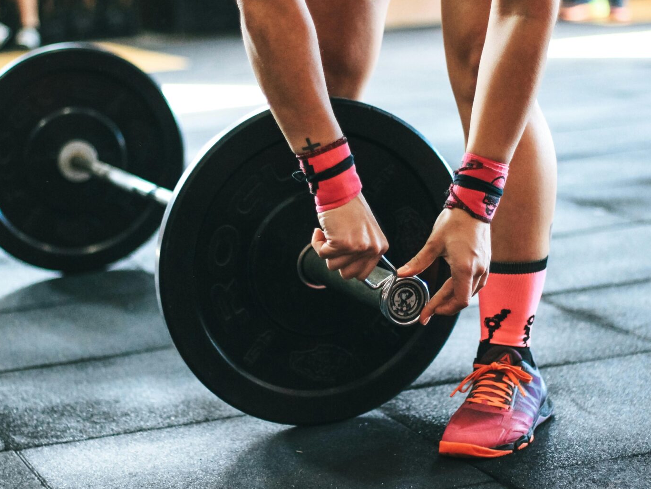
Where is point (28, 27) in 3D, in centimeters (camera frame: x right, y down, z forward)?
(-217, -158, 674)

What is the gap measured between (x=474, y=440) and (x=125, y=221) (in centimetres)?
119

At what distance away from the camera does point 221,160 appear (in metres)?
1.21

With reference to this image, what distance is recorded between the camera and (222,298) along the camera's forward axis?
1.25m

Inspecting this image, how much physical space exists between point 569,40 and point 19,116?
5.01 m

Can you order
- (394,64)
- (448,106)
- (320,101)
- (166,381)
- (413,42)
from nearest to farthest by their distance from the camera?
1. (320,101)
2. (166,381)
3. (448,106)
4. (394,64)
5. (413,42)

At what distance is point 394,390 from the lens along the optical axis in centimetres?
134

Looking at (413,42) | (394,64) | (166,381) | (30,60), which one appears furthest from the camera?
(413,42)

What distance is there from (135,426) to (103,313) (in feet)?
1.85

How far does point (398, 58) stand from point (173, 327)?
16.1 feet

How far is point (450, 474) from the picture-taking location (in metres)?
1.19

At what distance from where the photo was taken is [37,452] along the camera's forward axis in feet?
4.29

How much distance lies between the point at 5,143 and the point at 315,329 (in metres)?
1.08

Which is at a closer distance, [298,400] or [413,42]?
[298,400]

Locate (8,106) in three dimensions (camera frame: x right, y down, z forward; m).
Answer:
(-0.70, -0.30, 2.03)

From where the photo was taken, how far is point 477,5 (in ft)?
4.10

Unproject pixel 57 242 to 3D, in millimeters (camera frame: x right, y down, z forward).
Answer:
(-613, -4, 2110)

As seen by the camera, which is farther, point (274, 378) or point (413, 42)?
point (413, 42)

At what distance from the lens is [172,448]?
1.31 m

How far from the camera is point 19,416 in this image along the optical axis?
56.6 inches

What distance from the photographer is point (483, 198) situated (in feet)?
3.41

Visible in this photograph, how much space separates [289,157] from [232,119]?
2846 millimetres

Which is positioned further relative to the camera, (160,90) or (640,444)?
(160,90)
